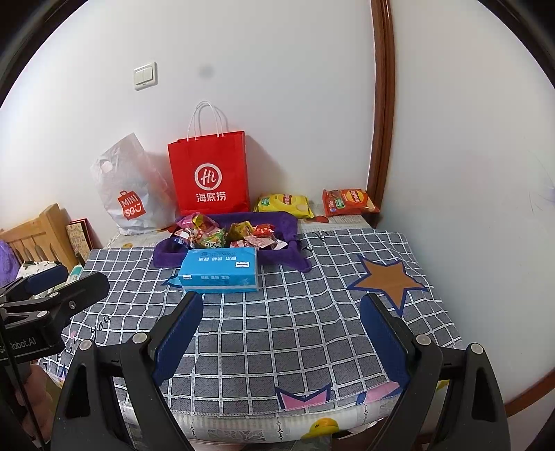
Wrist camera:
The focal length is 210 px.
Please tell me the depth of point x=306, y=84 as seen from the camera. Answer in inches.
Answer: 21.9 in
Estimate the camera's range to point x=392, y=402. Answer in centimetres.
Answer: 21.1 cm
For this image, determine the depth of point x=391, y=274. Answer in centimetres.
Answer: 44.4 cm
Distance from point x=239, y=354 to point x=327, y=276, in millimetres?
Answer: 247 mm
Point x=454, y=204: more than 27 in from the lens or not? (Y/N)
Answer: N
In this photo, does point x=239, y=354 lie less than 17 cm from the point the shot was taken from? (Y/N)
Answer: N
